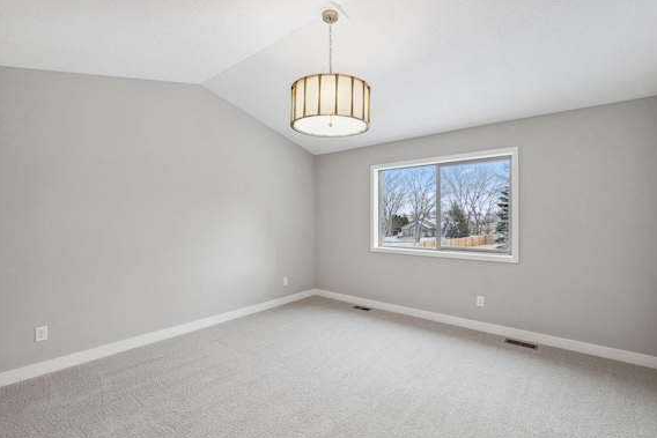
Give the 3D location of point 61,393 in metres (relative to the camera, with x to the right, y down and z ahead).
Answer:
(-1.93, 1.27, 2.33)

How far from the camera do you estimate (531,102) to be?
303cm

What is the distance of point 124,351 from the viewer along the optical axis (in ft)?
10.1

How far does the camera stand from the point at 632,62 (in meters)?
2.37

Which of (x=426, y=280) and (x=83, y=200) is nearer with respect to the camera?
(x=83, y=200)

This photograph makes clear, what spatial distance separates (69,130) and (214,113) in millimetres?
1431

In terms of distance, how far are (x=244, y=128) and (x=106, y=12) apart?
84.2 inches

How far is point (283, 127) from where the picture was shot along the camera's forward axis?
4394 millimetres

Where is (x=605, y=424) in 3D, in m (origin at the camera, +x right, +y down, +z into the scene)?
(1.69, 1.25, 1.94)

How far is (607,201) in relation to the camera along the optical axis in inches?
113

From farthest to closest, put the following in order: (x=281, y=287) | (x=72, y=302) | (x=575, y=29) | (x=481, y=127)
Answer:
1. (x=281, y=287)
2. (x=481, y=127)
3. (x=72, y=302)
4. (x=575, y=29)

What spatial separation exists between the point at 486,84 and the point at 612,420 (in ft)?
8.63

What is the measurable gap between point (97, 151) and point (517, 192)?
4.07 m

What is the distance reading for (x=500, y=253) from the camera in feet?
11.9

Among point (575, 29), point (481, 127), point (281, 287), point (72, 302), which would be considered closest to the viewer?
point (575, 29)

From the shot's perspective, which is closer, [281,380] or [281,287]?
[281,380]

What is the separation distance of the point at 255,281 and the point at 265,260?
31 centimetres

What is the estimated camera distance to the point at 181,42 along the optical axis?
8.55 ft

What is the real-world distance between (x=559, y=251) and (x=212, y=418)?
3.28 m

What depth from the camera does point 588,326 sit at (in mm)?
2960

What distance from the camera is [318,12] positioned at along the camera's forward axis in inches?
91.6

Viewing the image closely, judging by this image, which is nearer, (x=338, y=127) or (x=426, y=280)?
(x=338, y=127)

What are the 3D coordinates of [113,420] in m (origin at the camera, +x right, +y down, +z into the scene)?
(-1.35, 1.27, 2.02)
